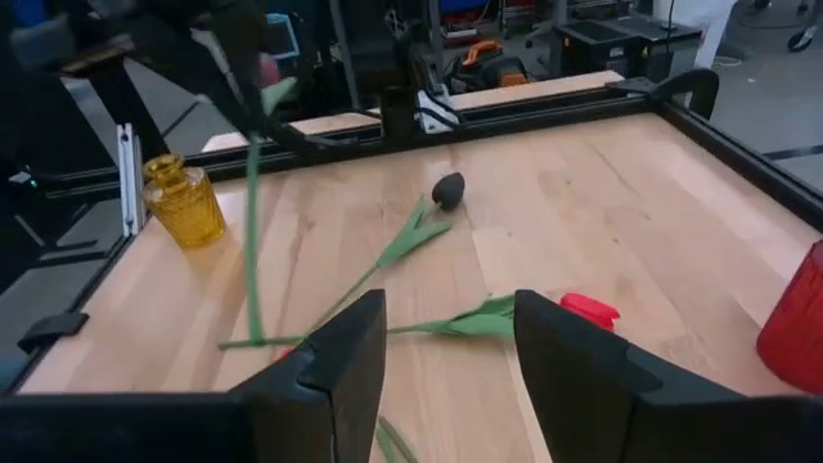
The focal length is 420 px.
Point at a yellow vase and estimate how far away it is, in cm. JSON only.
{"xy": [178, 192], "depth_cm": 46.0}
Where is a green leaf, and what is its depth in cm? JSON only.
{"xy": [476, 326], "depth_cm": 32.7}
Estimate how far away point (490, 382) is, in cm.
30.3
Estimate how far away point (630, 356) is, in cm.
7.0
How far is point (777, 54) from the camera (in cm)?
281.0
